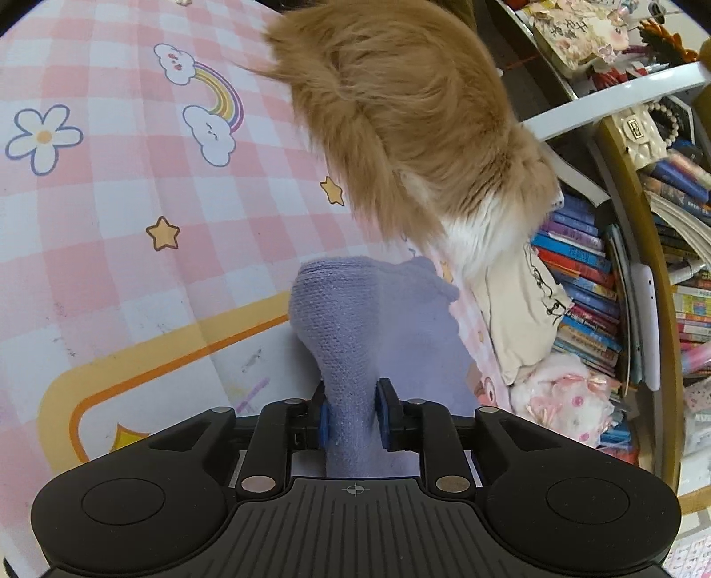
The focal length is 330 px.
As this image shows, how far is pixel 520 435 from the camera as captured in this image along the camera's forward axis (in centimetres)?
8.0

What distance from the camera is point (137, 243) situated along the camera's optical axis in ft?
0.35

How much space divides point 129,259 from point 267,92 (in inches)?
6.76

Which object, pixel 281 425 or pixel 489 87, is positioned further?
pixel 489 87

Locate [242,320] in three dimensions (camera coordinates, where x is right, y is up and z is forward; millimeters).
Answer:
(-50, -7, 140)

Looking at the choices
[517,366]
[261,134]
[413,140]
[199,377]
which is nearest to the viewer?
[199,377]

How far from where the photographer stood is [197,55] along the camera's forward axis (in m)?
0.15

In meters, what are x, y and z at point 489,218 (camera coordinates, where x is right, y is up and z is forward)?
(0.152, 0.100, 0.353)

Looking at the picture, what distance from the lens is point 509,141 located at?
30.7 centimetres

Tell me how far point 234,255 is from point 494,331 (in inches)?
16.05

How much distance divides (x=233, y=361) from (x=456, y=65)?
301mm

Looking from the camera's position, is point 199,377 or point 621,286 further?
point 621,286

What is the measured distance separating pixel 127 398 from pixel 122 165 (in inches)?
3.72

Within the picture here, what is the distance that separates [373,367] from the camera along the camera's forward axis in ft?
0.44

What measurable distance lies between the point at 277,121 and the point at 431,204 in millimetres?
168

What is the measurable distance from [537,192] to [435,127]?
0.18 metres

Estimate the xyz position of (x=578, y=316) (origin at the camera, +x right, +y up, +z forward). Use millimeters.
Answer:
(400, -20, 503)

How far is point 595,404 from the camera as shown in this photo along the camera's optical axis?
0.39 metres

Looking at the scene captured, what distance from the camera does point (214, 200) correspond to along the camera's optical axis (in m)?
0.14

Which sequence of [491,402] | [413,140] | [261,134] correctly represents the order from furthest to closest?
[491,402], [413,140], [261,134]

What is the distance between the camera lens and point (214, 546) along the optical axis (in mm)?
40

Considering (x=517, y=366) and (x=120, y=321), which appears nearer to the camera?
(x=120, y=321)

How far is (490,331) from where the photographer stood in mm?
458
